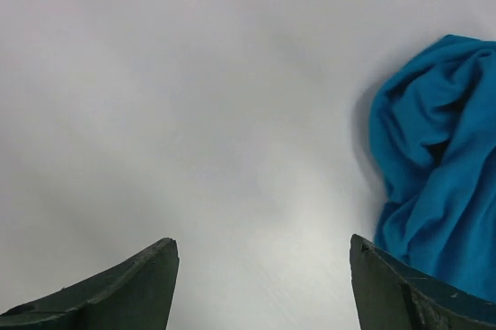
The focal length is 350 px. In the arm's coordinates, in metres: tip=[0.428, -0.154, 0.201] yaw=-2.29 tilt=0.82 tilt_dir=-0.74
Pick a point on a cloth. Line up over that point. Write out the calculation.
Cloth: pixel (456, 131)
Going straight down, the gripper lands at: (259, 213)
Gap right in the picture ≈ 0.151 m
Gap up in the picture ≈ 0.066 m
Picture right, in the arm's axes = (cos(yaw), sin(yaw)) = (cos(-2.29), sin(-2.29)) = (-0.659, -0.752)
Picture up, in the arm's axes = (-sin(yaw), cos(yaw)) = (0.752, -0.659)
Move = gap right * picture right + gap up * picture up = 0.151 * (-0.659, -0.752) + 0.066 * (0.752, -0.659) = (-0.050, -0.157) m
New position = tip + move = (0.428, -0.154) + (-0.050, -0.157) = (0.378, -0.311) m
Length of the move = sqrt((-0.050)^2 + (-0.157)^2) = 0.165 m
Lined up before the move (within 0.02 m)? 0.165 >= 0.02, so no
